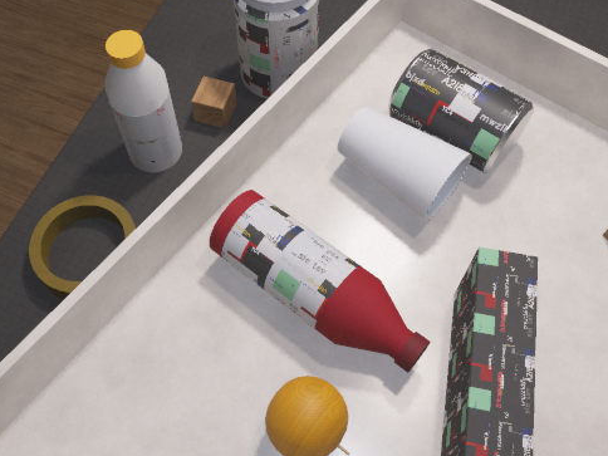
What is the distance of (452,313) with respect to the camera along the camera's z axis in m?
0.61

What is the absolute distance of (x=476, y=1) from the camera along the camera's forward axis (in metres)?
0.68

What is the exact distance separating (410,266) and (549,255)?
12.1cm

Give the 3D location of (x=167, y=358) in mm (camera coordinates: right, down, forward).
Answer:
(-114, 110, 589)

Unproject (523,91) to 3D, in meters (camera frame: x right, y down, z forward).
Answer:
(0.217, -0.137, 0.724)

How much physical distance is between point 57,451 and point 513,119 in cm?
46.5

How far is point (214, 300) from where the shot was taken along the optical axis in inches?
24.17

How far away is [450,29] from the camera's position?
0.73m

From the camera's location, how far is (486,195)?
0.67 m

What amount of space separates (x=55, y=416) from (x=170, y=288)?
14.1 cm

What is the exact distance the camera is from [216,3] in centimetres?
78.2

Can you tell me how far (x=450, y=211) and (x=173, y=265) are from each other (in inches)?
10.07

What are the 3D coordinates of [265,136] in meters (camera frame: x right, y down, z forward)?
(-0.035, -0.084, 0.648)

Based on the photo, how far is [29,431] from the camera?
22.00 inches

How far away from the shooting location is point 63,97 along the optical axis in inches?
66.40

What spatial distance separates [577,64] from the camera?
2.182ft
